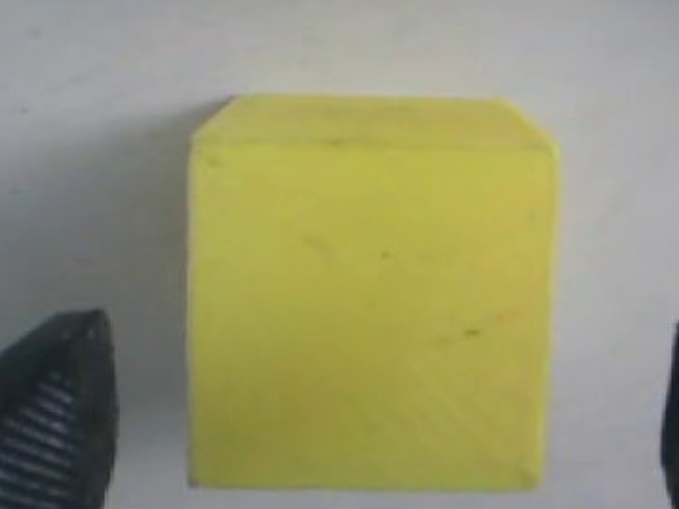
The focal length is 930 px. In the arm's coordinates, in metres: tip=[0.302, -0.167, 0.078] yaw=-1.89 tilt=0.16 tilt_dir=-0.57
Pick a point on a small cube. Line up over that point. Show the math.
Small cube: pixel (375, 234)
Going straight down, the gripper lands at: (395, 318)
Offset right in the picture ≈ -0.003 m
Offset up in the picture ≈ 0.013 m
Picture right, in the arm's axes = (cos(yaw), sin(yaw)) = (cos(-1.89), sin(-1.89)) = (-0.314, -0.949)
Picture up, in the arm's axes = (-sin(yaw), cos(yaw)) = (0.949, -0.314)
Move = offset right × picture right + offset up × picture up = -0.003 × (-0.314, -0.949) + 0.013 × (0.949, -0.314) = (0.013, -0.001) m
Goal = tip + move = (0.302, -0.167) + (0.013, -0.001) = (0.315, -0.168) m
Length of the move = √(0.013² + (-0.001)²) = 0.013 m
Already lined up (within 0.02 m)? 0.013 < 0.02, so yes
